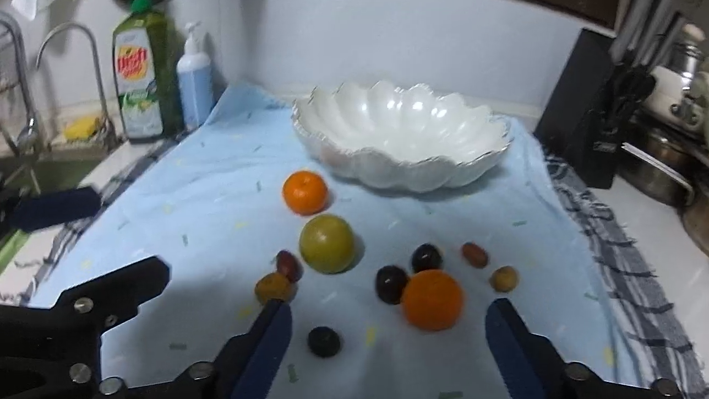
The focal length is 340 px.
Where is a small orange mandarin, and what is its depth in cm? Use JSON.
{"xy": [304, 192], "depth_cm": 32.4}
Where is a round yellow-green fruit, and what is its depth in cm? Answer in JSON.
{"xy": [326, 243], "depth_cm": 26.1}
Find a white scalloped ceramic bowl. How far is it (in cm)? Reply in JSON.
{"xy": [403, 138], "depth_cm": 50.4}
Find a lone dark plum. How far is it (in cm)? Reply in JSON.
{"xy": [323, 341], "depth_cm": 20.9}
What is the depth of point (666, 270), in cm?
31.2
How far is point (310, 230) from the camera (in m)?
0.268
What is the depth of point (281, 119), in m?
0.526
